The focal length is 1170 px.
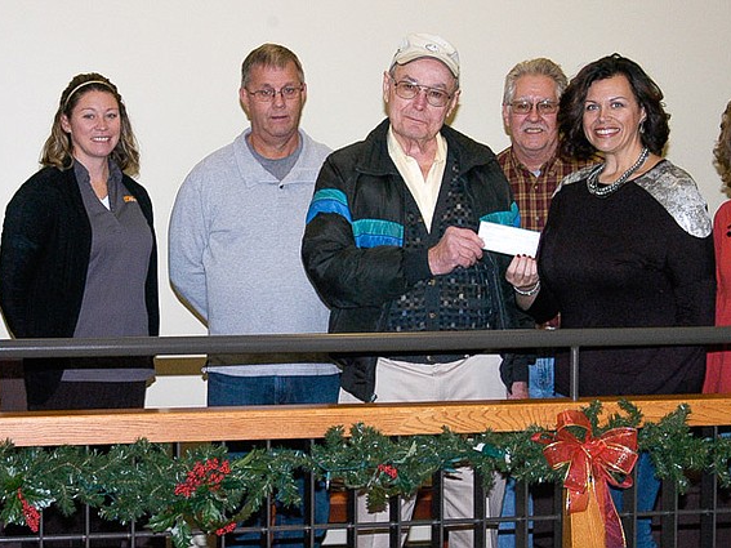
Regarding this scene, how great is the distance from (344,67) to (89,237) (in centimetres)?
181

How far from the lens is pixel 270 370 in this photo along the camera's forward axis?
12.8 ft

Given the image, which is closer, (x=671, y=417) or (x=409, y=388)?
(x=671, y=417)

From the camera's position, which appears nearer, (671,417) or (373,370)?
(671,417)

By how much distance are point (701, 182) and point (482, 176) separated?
2.48m

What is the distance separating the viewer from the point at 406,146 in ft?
11.2

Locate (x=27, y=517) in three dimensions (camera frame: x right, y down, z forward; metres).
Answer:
(-0.71, 0.52, 2.46)

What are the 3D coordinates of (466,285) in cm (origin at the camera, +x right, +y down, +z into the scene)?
(28, 3, 329)

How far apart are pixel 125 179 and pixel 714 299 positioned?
1.98 meters

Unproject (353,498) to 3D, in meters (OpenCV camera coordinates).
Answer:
(-0.03, 0.51, 2.67)

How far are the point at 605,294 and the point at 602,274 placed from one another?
6 cm

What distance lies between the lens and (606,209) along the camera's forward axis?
3.35m

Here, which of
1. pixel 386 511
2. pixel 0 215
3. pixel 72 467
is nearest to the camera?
pixel 72 467

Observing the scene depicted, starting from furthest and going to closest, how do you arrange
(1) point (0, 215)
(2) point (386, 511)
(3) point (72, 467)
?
(1) point (0, 215), (2) point (386, 511), (3) point (72, 467)

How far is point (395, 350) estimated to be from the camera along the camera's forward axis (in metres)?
2.66

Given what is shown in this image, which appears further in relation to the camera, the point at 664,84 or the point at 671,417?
the point at 664,84

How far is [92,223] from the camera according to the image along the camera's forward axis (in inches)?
149

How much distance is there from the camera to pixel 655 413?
9.19 ft

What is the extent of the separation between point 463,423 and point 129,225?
1.61 metres

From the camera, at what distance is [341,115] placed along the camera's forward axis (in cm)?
519

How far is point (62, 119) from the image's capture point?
3.89 m

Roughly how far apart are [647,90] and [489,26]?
1.94 m

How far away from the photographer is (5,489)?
8.04 feet
